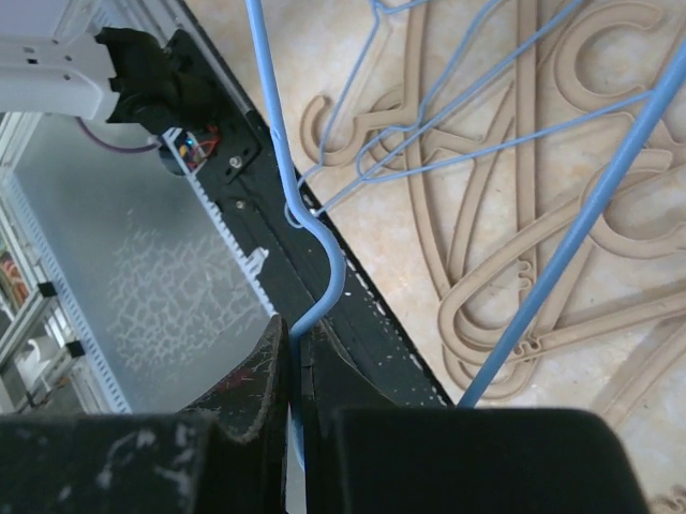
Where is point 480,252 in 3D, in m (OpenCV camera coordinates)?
(0.123, -0.004, 0.427)

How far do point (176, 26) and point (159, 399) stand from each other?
0.51m

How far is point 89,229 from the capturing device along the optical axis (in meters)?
0.70

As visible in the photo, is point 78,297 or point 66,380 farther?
point 66,380

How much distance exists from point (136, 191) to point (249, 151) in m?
0.21

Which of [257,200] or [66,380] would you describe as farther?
[66,380]

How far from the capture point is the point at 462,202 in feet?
1.40

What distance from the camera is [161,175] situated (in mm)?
606

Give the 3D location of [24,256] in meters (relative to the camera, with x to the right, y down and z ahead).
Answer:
(-0.581, -0.001, 0.802)

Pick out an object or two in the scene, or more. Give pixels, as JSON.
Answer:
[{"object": "blue wire hanger", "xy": [274, 138]}]

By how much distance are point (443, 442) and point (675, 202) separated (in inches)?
15.86

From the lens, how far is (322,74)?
18.95 inches

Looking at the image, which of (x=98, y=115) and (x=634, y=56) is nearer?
(x=634, y=56)

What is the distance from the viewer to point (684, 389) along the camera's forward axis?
366 mm

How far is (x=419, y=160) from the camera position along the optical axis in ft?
1.43

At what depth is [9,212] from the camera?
0.81 m

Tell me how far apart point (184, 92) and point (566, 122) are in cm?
37.3

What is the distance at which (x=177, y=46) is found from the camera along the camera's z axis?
1.850 ft
